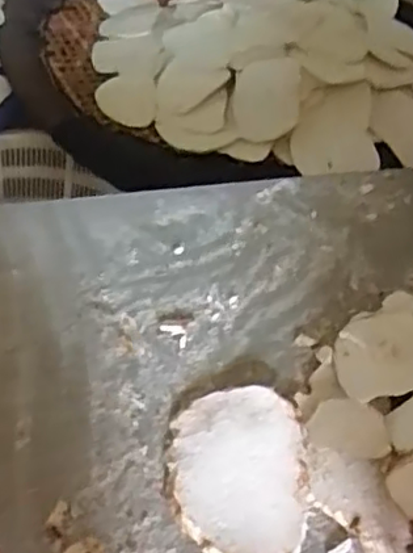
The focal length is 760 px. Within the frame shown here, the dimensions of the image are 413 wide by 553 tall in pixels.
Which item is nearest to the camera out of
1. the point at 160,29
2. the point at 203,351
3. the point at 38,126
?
the point at 203,351

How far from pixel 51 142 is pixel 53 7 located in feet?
1.249

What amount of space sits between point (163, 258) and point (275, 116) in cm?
61.8

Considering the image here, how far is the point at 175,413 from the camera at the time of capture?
47.6 cm

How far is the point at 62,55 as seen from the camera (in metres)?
1.273

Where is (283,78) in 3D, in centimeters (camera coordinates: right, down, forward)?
(11.7, -30.0, 113.9)

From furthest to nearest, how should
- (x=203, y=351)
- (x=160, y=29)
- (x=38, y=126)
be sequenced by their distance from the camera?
(x=160, y=29)
(x=38, y=126)
(x=203, y=351)

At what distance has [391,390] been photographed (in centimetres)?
48.5

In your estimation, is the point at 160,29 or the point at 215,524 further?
the point at 160,29

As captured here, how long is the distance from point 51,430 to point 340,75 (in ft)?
2.866

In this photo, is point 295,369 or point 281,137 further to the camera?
point 281,137

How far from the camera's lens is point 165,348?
51.3 centimetres

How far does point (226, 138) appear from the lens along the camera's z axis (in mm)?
1130

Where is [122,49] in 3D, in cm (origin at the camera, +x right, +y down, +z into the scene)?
(-14.3, -38.7, 127.5)

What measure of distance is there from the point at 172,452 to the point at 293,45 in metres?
0.946

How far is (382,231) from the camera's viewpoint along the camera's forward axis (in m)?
0.638

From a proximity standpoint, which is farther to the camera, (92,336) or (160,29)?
(160,29)

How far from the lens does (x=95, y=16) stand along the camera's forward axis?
138.1cm

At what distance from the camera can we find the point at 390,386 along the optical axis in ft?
1.599

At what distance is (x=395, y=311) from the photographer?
546 millimetres

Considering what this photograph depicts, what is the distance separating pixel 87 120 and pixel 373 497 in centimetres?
83.1

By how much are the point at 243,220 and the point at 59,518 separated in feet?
0.954

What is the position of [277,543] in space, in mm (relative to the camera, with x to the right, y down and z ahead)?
(39, 146, 419)
